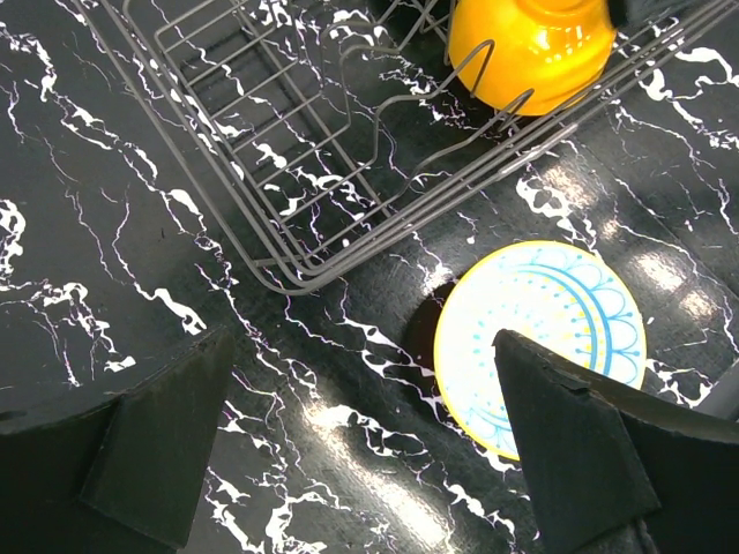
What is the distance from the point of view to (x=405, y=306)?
32.0 centimetres

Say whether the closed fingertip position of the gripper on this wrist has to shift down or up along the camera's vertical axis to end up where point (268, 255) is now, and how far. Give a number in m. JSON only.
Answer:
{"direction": "up", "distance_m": 0.038}

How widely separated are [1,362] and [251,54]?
285 millimetres

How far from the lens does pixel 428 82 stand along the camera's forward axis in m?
0.338

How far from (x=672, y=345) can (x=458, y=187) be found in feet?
0.627

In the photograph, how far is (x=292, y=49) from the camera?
340mm

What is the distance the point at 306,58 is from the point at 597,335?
0.929ft

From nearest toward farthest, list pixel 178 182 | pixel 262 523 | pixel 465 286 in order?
pixel 465 286 < pixel 262 523 < pixel 178 182

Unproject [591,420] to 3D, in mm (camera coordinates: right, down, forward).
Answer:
(40, 25, 81)

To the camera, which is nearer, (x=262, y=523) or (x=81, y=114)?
(x=262, y=523)

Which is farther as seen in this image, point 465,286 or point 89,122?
point 89,122

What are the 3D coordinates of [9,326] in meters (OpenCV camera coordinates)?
(-0.255, 0.032, 0.314)

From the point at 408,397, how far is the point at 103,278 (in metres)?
0.232

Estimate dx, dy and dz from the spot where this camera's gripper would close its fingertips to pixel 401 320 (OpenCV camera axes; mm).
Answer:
(23, 8, 170)

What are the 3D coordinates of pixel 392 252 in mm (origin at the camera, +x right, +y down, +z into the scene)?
(15, -21, 325)

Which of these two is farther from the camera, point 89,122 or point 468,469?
point 89,122

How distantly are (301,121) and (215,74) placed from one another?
0.249 feet

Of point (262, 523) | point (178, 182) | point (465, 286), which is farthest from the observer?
point (178, 182)

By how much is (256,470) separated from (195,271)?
0.145 meters

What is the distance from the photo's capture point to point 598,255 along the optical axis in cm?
32.6

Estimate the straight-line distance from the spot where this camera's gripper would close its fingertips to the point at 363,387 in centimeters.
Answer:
17.3

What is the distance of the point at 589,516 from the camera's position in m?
0.069

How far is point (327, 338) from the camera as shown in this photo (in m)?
0.317

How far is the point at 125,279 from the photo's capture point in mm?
319

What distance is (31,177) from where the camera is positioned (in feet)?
1.069

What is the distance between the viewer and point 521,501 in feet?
0.309

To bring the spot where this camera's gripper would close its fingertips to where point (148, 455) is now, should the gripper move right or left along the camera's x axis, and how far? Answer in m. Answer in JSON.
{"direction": "left", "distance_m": 0.040}
